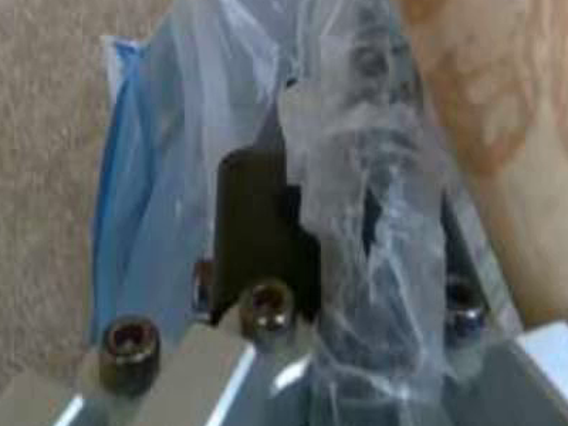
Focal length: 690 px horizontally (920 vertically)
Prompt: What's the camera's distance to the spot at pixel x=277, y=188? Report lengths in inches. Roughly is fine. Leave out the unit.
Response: 5

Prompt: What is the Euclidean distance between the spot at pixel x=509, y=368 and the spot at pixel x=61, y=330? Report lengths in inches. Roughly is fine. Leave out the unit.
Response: 11

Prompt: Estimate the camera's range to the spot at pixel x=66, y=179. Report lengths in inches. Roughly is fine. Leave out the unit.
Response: 14

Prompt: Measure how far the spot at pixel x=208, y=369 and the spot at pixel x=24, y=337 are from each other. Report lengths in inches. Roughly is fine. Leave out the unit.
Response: 11

